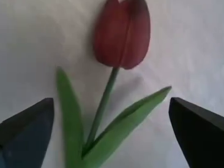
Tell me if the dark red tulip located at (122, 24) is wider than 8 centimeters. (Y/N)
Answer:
N
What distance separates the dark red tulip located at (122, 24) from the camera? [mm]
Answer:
138 millimeters or so.
